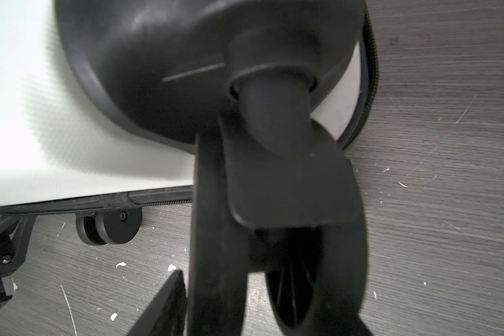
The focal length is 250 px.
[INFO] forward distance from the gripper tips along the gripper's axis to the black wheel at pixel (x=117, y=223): 6.0 in
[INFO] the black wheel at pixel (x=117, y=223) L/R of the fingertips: Left
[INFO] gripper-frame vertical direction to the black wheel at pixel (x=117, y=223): Down
